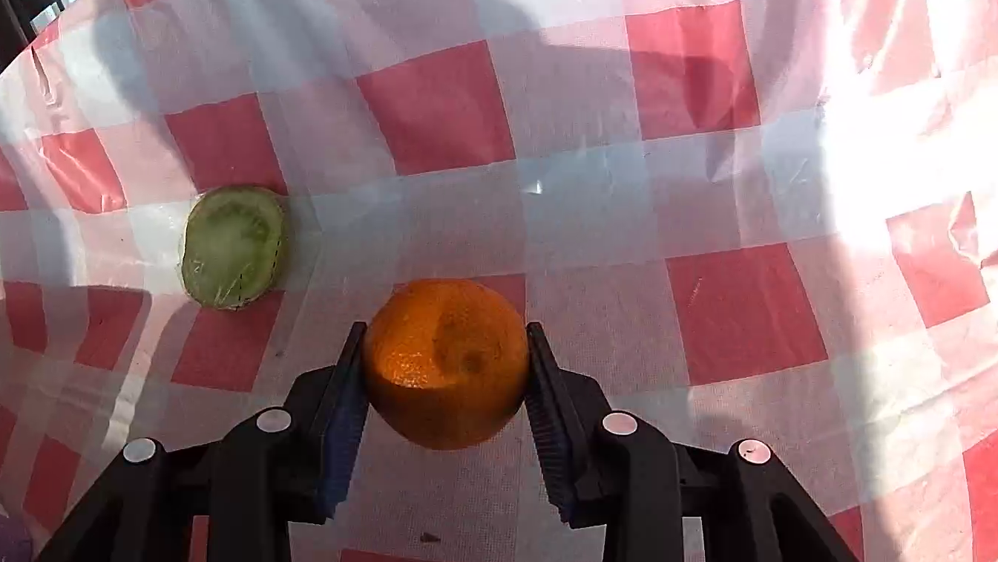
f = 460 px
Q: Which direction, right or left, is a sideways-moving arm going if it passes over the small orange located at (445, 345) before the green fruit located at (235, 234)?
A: left
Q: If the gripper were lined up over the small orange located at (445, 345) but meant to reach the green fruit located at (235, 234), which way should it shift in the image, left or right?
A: left
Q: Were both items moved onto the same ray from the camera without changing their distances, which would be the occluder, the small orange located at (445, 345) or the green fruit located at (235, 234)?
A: the small orange
